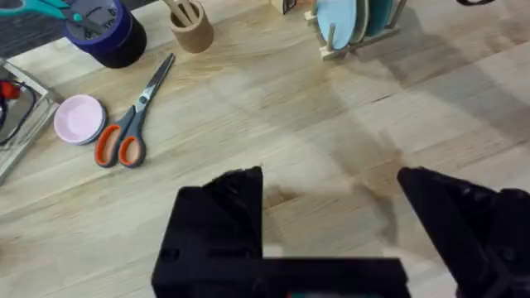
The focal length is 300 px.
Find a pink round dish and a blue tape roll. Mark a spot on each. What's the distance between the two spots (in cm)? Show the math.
Pink round dish: at (80, 118), depth ≈ 47.9 cm
Blue tape roll: at (103, 24), depth ≈ 44.5 cm
Difference in the image plane ≈ 14.6 cm
Depth difference = 47.9 − 44.5 = 3.4 cm
Straight-line distance = √(difference in the image plane² + depth difference²) = √(14.6² + 3.4²) = 15.0 cm
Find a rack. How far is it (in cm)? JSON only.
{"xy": [333, 53], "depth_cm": 46.3}
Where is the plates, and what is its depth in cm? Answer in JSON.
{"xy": [341, 20], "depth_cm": 40.7}
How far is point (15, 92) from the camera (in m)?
0.459
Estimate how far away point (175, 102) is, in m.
0.483
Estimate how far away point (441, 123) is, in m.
0.434
